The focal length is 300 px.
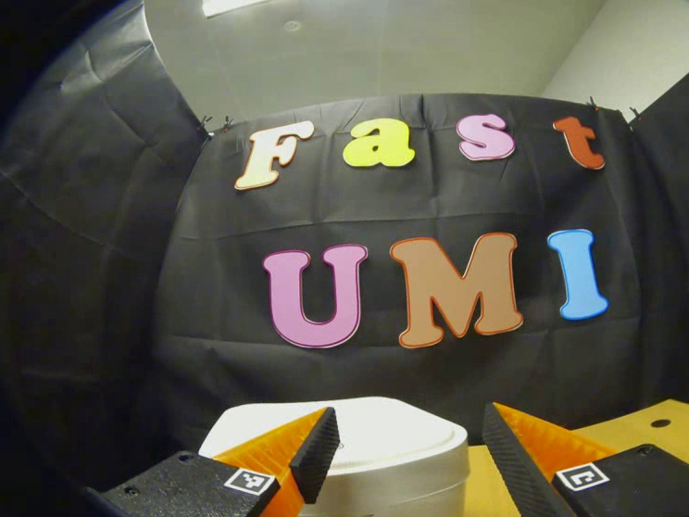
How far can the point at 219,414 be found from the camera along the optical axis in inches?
28.65

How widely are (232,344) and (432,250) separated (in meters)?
0.637

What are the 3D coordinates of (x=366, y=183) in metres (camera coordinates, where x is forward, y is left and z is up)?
(0.836, -0.057, 0.248)

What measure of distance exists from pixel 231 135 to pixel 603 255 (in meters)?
1.428

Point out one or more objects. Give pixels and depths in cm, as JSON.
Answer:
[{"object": "bin", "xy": [376, 490], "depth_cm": 15.3}]

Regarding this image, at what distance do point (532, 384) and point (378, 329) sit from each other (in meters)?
0.440

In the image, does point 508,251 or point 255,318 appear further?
point 255,318

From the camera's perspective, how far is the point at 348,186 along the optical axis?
0.845m

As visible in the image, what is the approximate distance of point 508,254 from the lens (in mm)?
666

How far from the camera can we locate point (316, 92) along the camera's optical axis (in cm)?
191.4

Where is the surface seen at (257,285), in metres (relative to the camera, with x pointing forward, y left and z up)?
(0.818, 0.252, -0.086)

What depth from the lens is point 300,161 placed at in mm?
924

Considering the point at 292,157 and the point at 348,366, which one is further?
the point at 292,157

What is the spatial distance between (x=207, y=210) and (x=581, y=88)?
2.158m

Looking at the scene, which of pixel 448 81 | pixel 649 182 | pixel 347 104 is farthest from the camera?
pixel 448 81

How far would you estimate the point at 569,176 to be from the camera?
2.170 ft

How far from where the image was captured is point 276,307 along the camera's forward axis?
781 millimetres

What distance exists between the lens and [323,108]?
1.007 m
